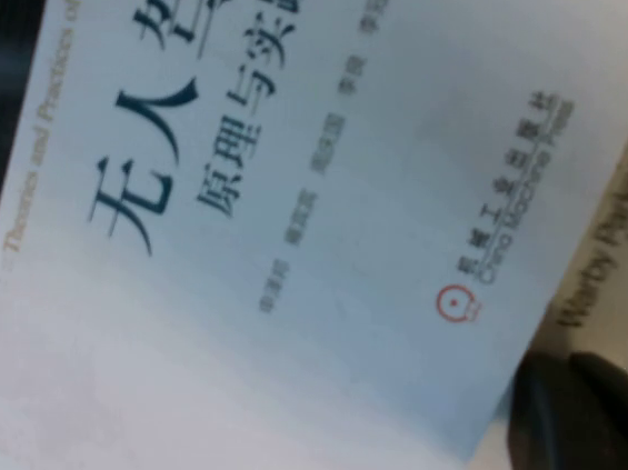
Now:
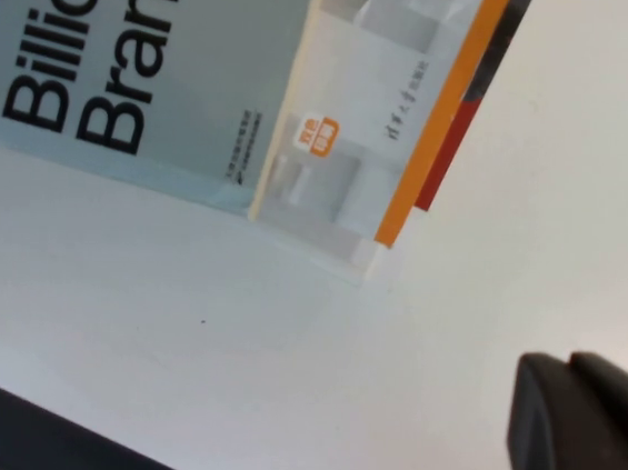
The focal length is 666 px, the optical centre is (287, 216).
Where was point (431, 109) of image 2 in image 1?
out of view
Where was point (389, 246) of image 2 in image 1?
out of view
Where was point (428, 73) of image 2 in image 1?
out of view
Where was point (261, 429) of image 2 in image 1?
out of view
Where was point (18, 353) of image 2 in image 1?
out of view
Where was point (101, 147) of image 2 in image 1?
out of view
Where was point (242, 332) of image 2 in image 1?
out of view
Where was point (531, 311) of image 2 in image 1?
out of view
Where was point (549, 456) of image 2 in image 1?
on the gripper
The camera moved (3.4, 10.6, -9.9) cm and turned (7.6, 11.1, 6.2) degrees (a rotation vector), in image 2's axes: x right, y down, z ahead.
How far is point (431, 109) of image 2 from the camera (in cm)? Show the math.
Match in image 1: out of view, so can't triangulate
Depth ≈ 24.6 cm
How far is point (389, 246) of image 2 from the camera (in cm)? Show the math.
Match in image 1: out of view, so can't triangulate
Depth ≈ 24.8 cm
